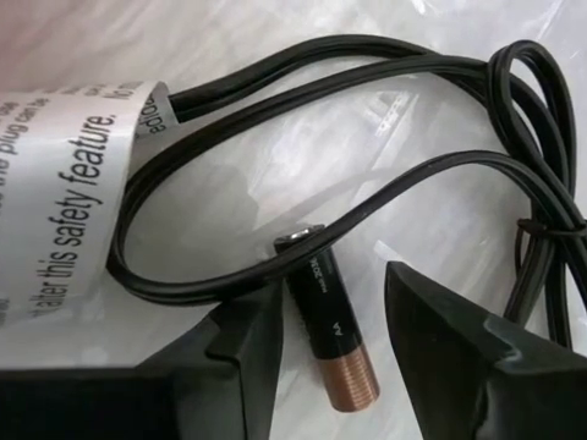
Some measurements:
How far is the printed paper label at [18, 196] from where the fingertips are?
7.5 cm

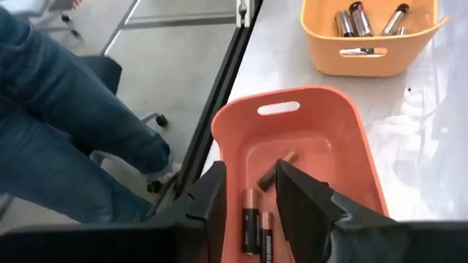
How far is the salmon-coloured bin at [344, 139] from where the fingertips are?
10.5 cm

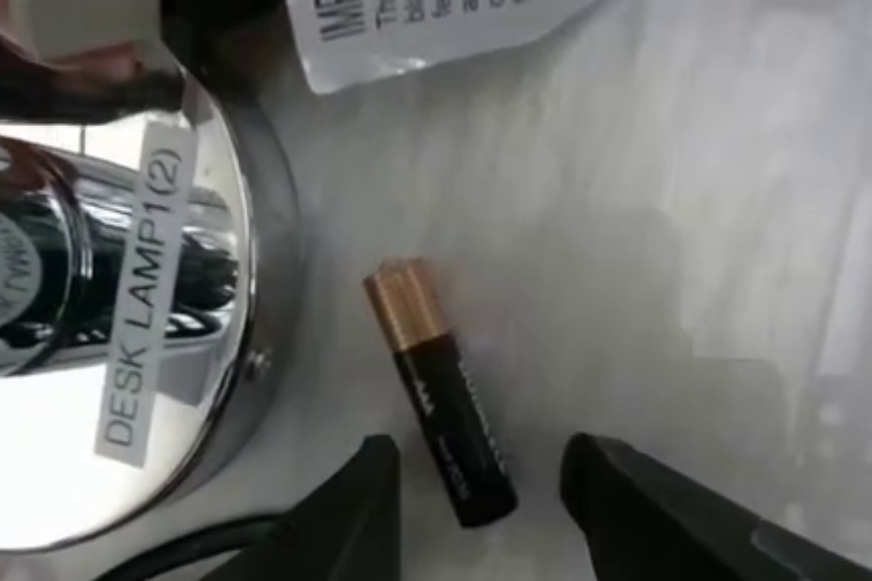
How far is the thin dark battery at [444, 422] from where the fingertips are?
1.4 cm

